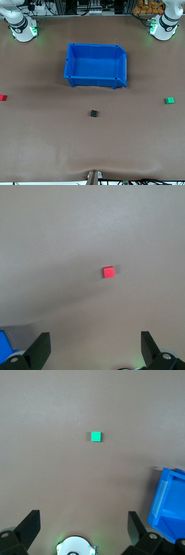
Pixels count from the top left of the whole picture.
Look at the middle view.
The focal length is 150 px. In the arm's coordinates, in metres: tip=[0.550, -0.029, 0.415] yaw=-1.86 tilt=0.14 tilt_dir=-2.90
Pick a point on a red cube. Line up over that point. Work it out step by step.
Red cube: pixel (108, 272)
Spot straight below the gripper: (93, 267)
Gap right in the image ≈ 0.052 m
Gap up in the image ≈ -0.014 m
Image right, in the arm's axes = (cos(yaw), sin(yaw)) = (cos(-1.86), sin(-1.86)) = (-0.285, -0.958)
Image up, in the arm's axes = (-sin(yaw), cos(yaw)) = (0.958, -0.285)
Move = gap right × image right + gap up × image up = 0.052 × (-0.285, -0.958) + (-0.014) × (0.958, -0.285) = (-0.028, -0.046) m
New position = tip + move = (0.550, -0.029) + (-0.028, -0.046) = (0.522, -0.075) m
Length of the move = √((-0.028)² + (-0.046)²) = 0.054 m
Lined up before the move (within 0.02 m)? 0.054 ≥ 0.02, so no
